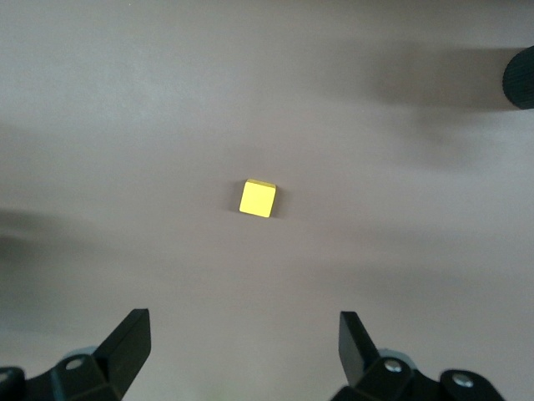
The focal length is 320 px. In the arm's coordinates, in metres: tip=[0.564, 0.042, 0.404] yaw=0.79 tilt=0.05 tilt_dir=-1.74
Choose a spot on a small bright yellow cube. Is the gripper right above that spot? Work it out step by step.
Small bright yellow cube: pixel (259, 192)
Going straight down, the gripper lands at: (269, 206)
Offset right in the picture ≈ -0.017 m
Offset up in the picture ≈ 0.023 m
Picture right, in the arm's axes = (cos(yaw), sin(yaw)) = (cos(0.79), sin(0.79)) = (0.704, 0.710)
Picture up, in the arm's axes = (-sin(yaw), cos(yaw)) = (-0.710, 0.704)
Move = offset right × picture right + offset up × picture up = -0.017 × (0.704, 0.710) + 0.023 × (-0.710, 0.704) = (-0.028, 0.004) m
Target = tip + move = (0.564, 0.042) + (-0.028, 0.004) = (0.536, 0.046) m
Length of the move = √((-0.028)² + 0.004²) = 0.028 m
Lined up (within 0.02 m)? 0.028 ≥ 0.02, so no
